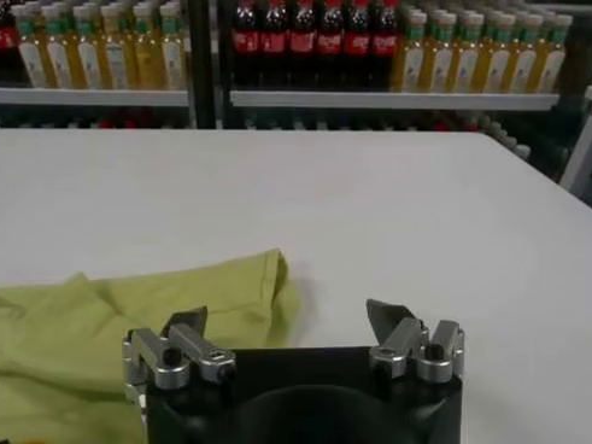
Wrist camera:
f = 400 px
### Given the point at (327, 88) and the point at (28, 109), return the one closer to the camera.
Going with the point at (327, 88).

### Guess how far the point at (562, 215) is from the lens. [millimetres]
Around 439 mm.

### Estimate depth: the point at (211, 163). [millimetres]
The depth is 505 mm.

